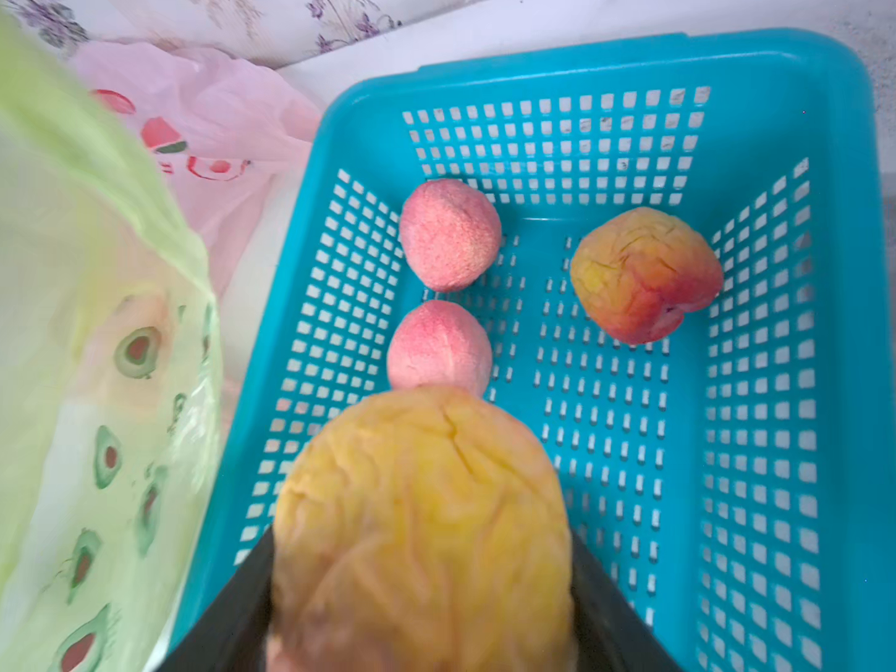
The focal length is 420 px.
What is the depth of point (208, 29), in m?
0.483
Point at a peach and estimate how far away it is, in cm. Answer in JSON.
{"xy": [424, 522], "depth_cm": 7.1}
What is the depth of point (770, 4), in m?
0.294
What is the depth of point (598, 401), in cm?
25.6
